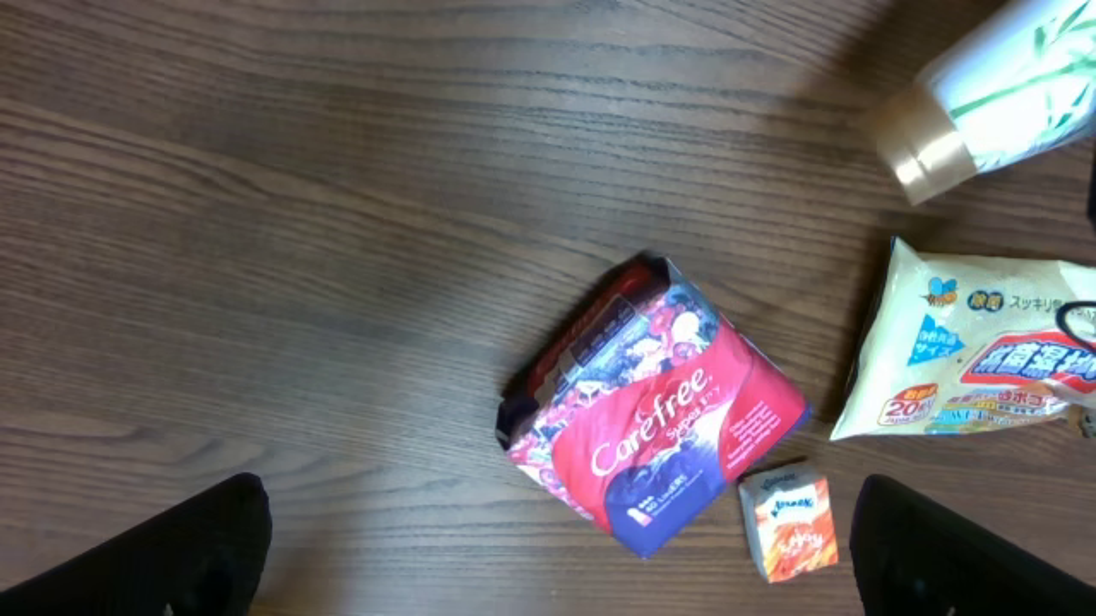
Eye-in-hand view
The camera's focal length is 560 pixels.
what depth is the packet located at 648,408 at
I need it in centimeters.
27.7 centimeters
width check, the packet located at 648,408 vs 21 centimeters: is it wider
No
